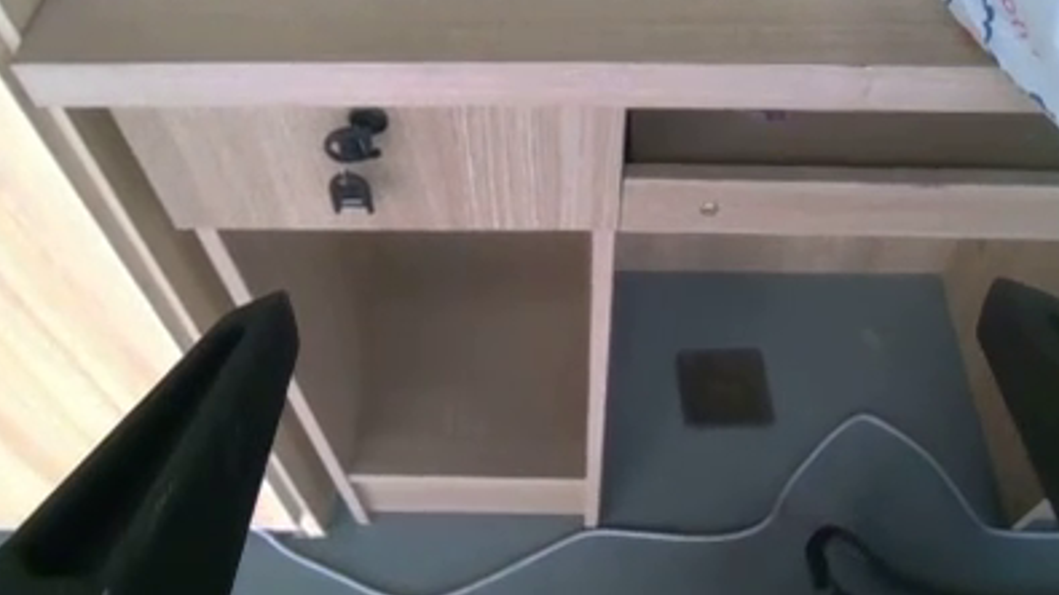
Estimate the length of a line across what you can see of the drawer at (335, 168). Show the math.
True size ≈ 28.3 cm
Edges: (146, 168), (620, 168)
Apparent size = 620 − 146 = 474 px
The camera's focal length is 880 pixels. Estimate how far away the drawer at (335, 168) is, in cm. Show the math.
Distance = focal length × true size ÷ apparent size = 880 × 28.3 ÷ 474 = 52.5 cm
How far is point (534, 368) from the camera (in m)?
1.02
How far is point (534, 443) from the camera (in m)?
0.97
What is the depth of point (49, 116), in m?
0.49
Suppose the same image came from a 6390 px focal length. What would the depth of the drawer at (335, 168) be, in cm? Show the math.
Distance = focal length × true size ÷ apparent size = 6390 × 28.3 ÷ 474 = 381.5 cm
